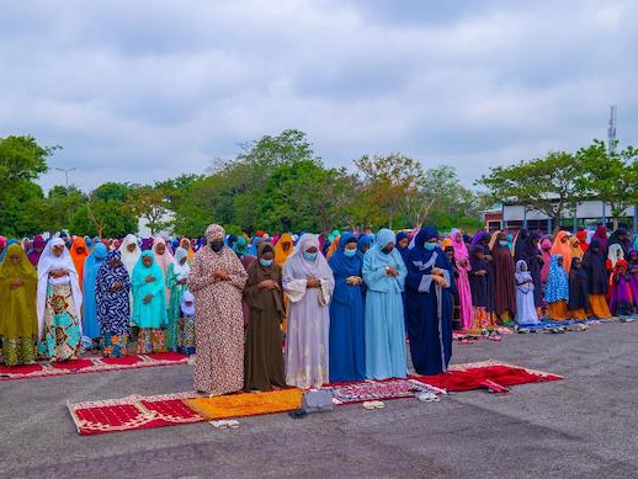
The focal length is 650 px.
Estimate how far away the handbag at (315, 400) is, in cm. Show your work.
Endpoints: (301, 400), (334, 400)
Physical size ≈ 30.7 cm
Size in pixels = 334 - 301 = 33 px
Distance = focal length × physical size / size in pixels = 650 × 30.7 / 33 = 604.7 cm
